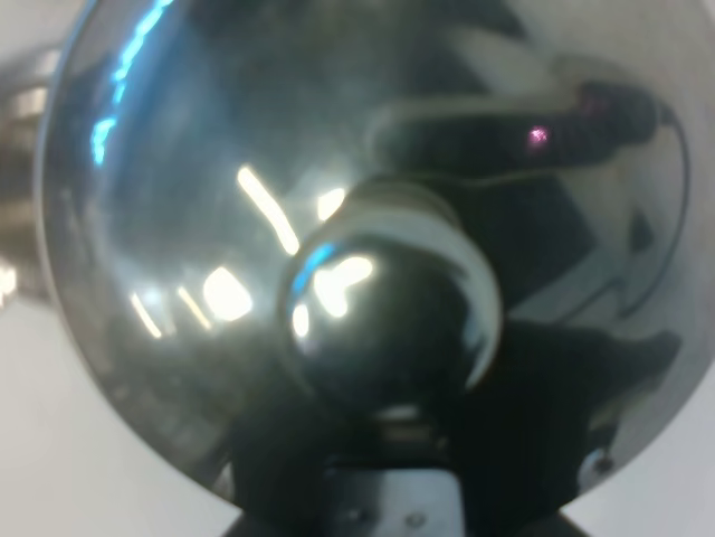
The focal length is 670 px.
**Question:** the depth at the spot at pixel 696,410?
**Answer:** ~28.4 cm

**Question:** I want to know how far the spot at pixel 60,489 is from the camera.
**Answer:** ~26.4 cm

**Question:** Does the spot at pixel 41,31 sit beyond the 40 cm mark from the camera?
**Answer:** no

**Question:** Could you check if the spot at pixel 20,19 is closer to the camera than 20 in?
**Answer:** yes

